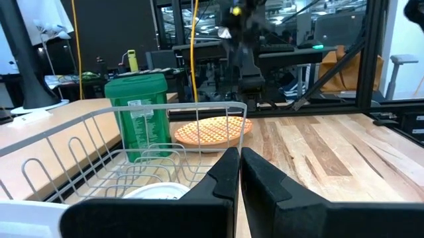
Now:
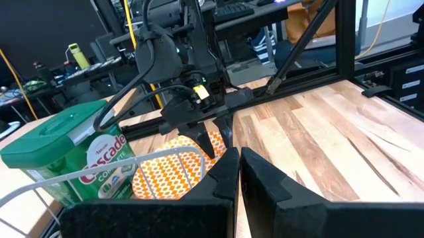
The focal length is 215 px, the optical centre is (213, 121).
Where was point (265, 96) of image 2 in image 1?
[291, 111]
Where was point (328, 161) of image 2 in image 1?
[333, 154]
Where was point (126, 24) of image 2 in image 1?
[189, 38]
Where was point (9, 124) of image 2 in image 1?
[61, 100]
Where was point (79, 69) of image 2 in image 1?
[130, 71]
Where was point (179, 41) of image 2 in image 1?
[242, 39]
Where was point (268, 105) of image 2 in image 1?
[291, 118]
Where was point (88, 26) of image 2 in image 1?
[145, 40]
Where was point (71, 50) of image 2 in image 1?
[129, 54]
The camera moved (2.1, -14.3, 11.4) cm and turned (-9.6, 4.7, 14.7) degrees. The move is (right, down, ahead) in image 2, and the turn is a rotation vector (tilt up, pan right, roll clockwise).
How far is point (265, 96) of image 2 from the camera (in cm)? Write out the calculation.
In image 1: (291, 111)
Lens distortion: small
Corrected for the turn = (291, 111) rotated by (9.6, -4.7, -14.7) degrees = (264, 58)
Parallax in y = 58 − 96 = -38 px
Pixels from centre = 58 − 121 = -63 px
Depth = (focal length × move down − pixels from centre × move ahead) / parallax = (215 × (-14.3) − (-63) × 11.4) / (-38) = (-3074.5 − (-718.2)) / (-38) = -2356.3 / (-38) = 62.0 cm
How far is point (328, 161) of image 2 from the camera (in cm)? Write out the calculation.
In image 1: (333, 154)
Lens distortion: small
Corrected for the turn = (333, 154) rotated by (9.6, -4.7, -14.7) degrees = (311, 90)
Parallax in y = 90 − 161 = -71 px
Pixels from centre = 90 − 121 = -31 px
Depth = (focal length × move down − pixels from centre × move ahead) / parallax = (215 × (-14.3) − (-31) × 11.4) / (-71) = (-3074.5 − (-353.4)) / (-71) = -2721.1 / (-71) = 38.3 cm
